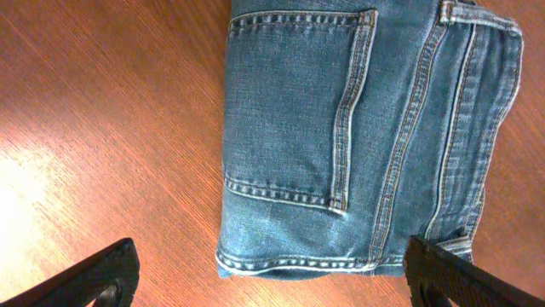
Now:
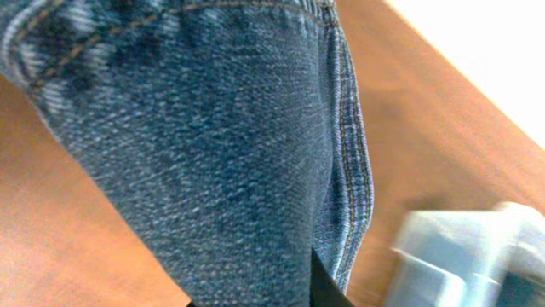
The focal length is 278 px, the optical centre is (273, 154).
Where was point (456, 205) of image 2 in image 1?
out of view
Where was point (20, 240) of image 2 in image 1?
[149, 164]
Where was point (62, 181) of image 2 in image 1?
[196, 114]
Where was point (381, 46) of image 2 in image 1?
out of view
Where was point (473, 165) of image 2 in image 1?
out of view
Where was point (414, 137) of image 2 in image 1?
out of view
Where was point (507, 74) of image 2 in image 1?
out of view
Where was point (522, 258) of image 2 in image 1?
out of view
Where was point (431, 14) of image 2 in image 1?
out of view
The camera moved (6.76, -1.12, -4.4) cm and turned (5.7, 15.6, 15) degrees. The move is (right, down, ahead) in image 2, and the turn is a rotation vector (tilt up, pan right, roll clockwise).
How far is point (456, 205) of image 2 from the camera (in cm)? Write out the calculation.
Same point in image 1: out of view, so can't triangulate
Estimated depth ≈ 42.7 cm
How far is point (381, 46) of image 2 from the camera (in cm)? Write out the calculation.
Same point in image 1: out of view, so can't triangulate
Estimated depth ≈ 40.3 cm
